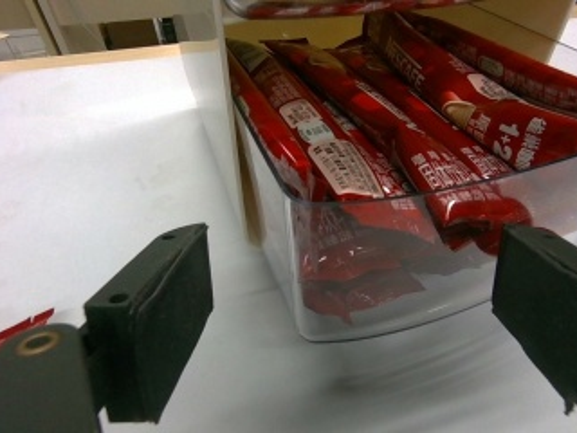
### How far does the point at (141, 174) lie from the point of view of this shot (centimetres)? Roughly is fine.
22

### I need to know if the point at (150, 82) is closer than 10 cm to the camera. (Y/N)
N

### Which is closer to where the photo was taken from, the point at (217, 329) or the point at (473, 399)?
point at (473, 399)

### How far is the point at (469, 118) away from the point at (45, 184) (centimetres)? Roughly is fine.
21

### the depth at the point at (45, 184) (centimetres)? Roughly is fine.
22

